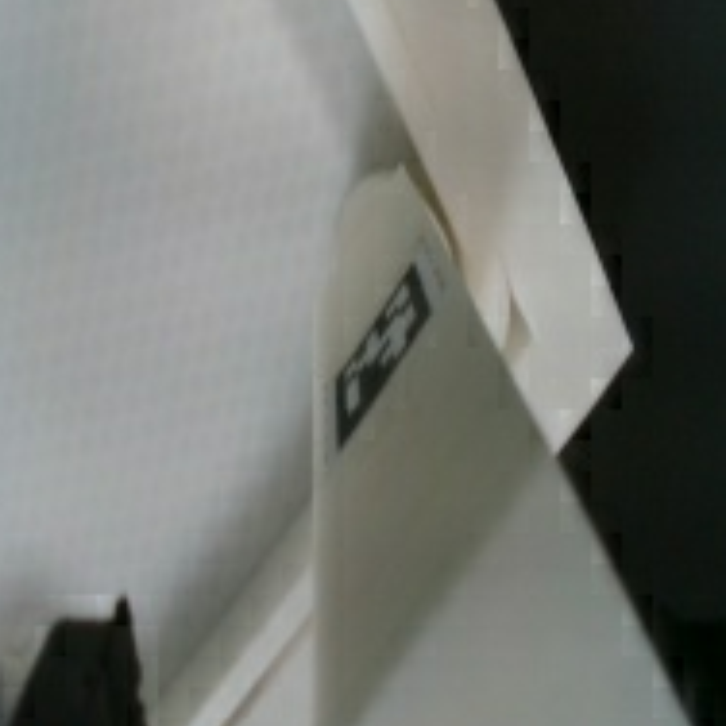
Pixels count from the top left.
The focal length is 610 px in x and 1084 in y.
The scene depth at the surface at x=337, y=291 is 15.3 cm.
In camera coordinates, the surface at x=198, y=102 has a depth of 17.5 cm.
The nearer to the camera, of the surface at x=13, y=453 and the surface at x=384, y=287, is the surface at x=384, y=287.
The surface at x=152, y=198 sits 17.8 cm from the camera.
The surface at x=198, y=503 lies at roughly 19.5 cm from the camera.
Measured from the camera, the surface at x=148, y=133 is 17.5 cm away.
